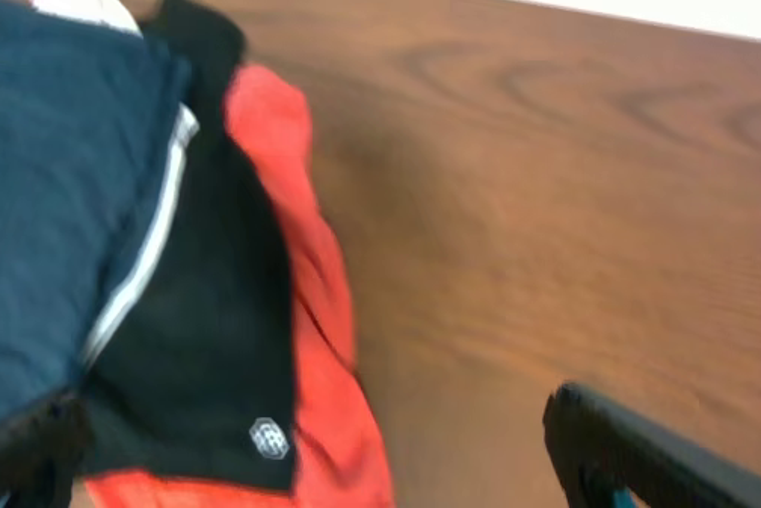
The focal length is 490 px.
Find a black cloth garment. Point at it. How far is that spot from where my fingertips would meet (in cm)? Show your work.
Where the fingertips would meet: at (311, 410), depth ≈ 9.5 cm
Black cloth garment: at (189, 381), depth ≈ 31.7 cm
Ahead = object depth - fingertip depth = 31.7 - 9.5 = 22.2 cm
Right of the fingertips ≈ -8.1 cm
Down from the fingertips ≈ 6.0 cm
Total distance = sqrt(ahead^2 + right^2 + down^2) = sqrt(22.2^2 + (-8.1)^2 + 6.0^2) = 24.4 cm
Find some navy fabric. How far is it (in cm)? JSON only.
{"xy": [2, 129], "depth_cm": 35.3}
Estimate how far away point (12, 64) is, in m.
0.377
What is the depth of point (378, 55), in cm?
43.6
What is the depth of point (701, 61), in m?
0.447
